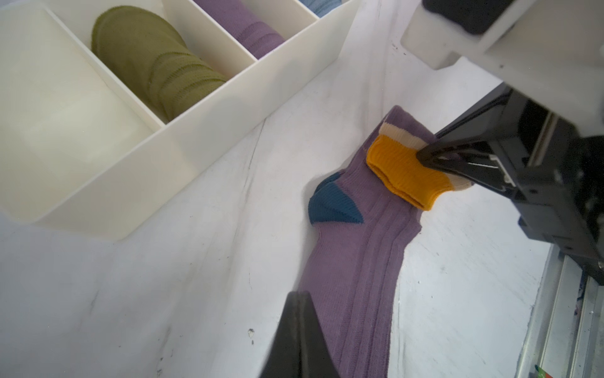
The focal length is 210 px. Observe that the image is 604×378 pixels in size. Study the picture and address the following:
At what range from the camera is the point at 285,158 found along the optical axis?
0.660ft

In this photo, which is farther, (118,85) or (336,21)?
(336,21)

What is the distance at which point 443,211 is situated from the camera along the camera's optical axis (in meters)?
0.220

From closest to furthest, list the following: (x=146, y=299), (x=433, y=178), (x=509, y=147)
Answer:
(x=509, y=147), (x=146, y=299), (x=433, y=178)

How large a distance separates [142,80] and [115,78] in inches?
0.72

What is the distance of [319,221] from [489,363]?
0.182 metres

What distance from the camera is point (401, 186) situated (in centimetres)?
19.2

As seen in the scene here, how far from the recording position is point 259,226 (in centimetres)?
17.6

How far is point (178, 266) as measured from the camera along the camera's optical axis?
0.512 ft

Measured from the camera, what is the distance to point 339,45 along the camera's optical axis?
9.21 inches

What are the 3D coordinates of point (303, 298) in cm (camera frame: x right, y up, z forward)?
(0.2, -4.4, 8.6)

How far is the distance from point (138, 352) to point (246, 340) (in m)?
0.068

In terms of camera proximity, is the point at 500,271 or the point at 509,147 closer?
the point at 509,147

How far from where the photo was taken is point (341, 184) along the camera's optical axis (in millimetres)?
194

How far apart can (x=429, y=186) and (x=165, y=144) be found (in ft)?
0.677

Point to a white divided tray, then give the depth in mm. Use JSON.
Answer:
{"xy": [195, 130], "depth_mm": 136}

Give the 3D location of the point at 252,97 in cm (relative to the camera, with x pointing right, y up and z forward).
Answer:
(-3.6, 6.2, 16.4)

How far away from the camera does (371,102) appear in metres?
0.247
